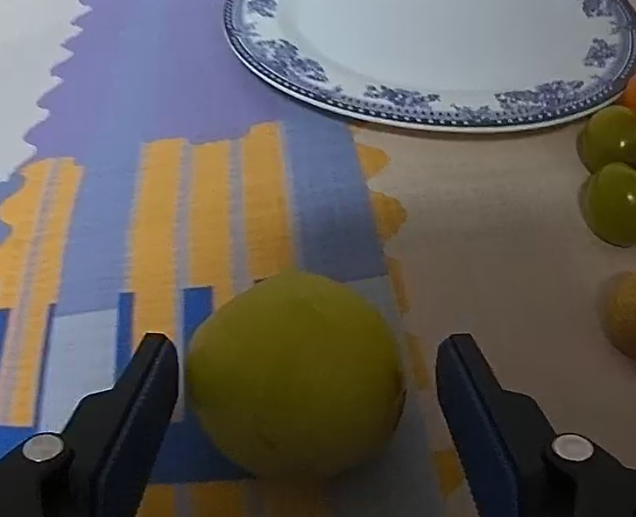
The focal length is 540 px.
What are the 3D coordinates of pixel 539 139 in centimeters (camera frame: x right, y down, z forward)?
(8.8, -4.5, 19.7)

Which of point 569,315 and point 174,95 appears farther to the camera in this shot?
point 174,95

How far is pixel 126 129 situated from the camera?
220mm

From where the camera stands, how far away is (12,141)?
0.224 meters

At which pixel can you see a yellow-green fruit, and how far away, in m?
(294,374), 0.103 m

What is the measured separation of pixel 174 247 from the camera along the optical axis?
17.9 cm

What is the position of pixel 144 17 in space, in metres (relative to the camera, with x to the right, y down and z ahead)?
(-0.102, -0.139, 0.279)

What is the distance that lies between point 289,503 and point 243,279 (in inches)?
2.83

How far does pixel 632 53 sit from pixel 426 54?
101 millimetres

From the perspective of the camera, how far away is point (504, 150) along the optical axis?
195 millimetres

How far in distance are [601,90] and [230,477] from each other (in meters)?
0.198

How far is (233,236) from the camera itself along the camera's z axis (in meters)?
0.181

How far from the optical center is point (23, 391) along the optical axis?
0.491ft

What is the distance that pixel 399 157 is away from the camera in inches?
7.72

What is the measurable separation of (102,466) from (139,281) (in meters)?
0.104

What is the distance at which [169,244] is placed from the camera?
18.0 centimetres

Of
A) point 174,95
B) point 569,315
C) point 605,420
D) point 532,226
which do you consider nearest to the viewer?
point 605,420

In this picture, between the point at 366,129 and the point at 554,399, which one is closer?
the point at 554,399
